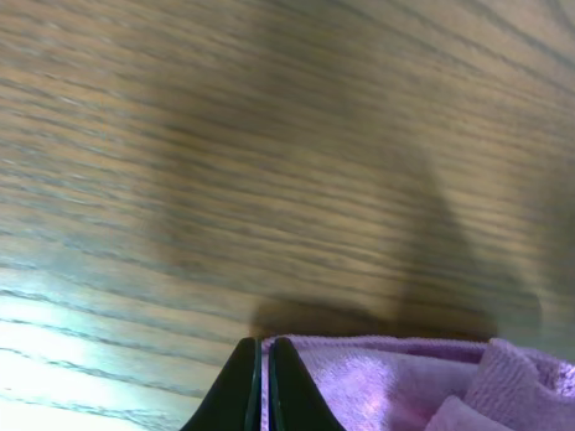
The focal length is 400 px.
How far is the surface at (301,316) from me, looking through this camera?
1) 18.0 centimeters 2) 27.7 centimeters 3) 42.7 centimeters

1

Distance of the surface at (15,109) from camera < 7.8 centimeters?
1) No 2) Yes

1

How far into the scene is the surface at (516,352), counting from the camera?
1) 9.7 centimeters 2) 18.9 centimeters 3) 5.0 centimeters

2

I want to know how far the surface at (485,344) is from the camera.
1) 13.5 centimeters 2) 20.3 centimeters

2

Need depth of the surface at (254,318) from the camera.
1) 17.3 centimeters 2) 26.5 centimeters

1

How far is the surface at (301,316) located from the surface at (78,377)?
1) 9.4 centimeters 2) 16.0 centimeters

1

